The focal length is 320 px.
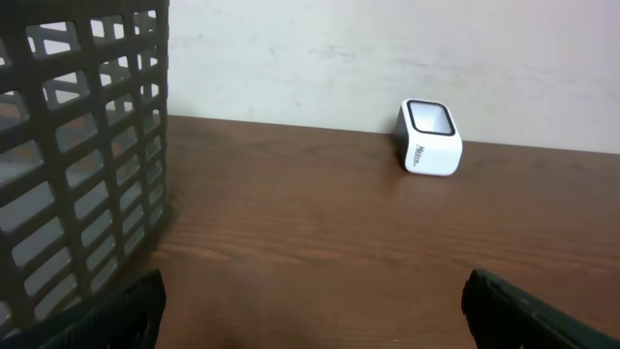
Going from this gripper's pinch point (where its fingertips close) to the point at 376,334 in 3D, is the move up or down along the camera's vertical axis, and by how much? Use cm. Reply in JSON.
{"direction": "down", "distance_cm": 9.9}

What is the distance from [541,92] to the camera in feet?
1.968

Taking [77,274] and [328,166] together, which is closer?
[77,274]

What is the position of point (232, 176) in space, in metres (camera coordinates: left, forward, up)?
(0.111, 0.432, -0.002)

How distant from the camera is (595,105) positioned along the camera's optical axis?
2.031 ft

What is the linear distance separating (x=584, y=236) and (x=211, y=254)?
47.5 cm

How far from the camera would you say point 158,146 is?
0.914 feet

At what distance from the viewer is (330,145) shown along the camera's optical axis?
0.552 m

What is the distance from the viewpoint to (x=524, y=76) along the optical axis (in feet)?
1.906

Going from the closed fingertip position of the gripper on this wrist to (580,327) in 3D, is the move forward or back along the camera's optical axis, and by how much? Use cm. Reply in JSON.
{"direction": "back", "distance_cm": 3.4}

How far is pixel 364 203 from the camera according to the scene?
419 millimetres

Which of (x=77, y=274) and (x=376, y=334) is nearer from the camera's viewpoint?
(x=77, y=274)

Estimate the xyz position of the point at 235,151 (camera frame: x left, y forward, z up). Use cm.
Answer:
(12.0, 49.4, 3.7)

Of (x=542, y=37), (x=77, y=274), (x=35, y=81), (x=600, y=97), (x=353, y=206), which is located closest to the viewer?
(x=35, y=81)

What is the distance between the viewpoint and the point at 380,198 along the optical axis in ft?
1.420

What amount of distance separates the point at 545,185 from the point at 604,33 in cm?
29.5

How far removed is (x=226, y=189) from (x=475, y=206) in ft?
1.134

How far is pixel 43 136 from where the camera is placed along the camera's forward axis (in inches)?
5.75

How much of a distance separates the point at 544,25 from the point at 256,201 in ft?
1.878

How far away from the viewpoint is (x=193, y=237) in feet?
1.078

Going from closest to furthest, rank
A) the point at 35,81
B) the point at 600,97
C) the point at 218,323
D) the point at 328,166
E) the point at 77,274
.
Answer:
the point at 35,81
the point at 77,274
the point at 218,323
the point at 328,166
the point at 600,97

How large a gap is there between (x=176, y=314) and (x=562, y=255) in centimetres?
43.0

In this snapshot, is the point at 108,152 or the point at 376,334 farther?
the point at 376,334

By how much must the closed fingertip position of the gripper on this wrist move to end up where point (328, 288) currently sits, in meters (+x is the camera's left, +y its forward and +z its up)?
(-0.016, 0.200, -0.072)

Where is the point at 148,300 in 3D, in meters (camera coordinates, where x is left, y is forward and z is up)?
(0.046, 0.087, -0.035)

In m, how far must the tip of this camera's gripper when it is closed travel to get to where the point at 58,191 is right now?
0.152

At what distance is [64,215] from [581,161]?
819mm
